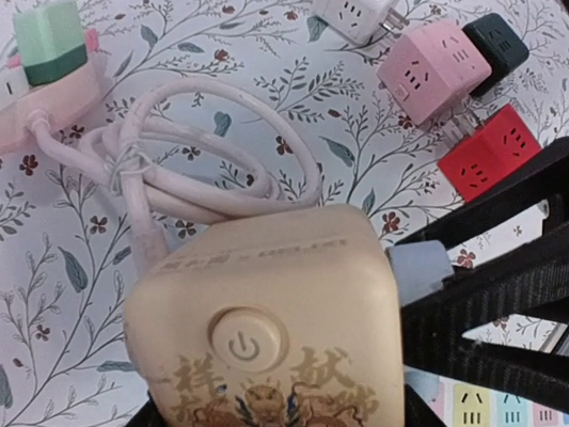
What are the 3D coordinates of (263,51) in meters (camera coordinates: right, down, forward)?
(-0.017, -0.133, 0.279)

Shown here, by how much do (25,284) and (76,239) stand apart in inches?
2.07

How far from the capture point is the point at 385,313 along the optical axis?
0.063 m

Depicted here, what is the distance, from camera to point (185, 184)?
11.2 cm

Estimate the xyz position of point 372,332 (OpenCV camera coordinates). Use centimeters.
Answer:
(1.6, 2.2, 6.3)

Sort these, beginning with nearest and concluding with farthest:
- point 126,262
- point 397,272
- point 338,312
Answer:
point 338,312 → point 397,272 → point 126,262

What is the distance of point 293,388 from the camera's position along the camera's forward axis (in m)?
0.066

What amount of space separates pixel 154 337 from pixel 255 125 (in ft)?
0.704

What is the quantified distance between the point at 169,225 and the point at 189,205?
131mm

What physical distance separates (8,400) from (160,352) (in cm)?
23.6

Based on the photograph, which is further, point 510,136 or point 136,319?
point 510,136

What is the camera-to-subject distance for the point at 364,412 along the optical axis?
6.6 centimetres

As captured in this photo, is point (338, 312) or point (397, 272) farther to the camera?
point (397, 272)

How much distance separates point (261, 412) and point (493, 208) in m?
0.087

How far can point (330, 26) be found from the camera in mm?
297

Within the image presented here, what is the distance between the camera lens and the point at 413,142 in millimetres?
282

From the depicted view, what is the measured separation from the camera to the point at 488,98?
311 millimetres

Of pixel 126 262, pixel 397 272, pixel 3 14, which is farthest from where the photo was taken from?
pixel 3 14

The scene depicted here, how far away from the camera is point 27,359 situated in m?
0.197

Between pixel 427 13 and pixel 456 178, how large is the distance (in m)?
0.193

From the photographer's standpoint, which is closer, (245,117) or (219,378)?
(219,378)

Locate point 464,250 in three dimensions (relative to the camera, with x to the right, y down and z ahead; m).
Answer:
(0.145, 0.029, 0.268)

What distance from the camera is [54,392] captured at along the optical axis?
0.196 meters
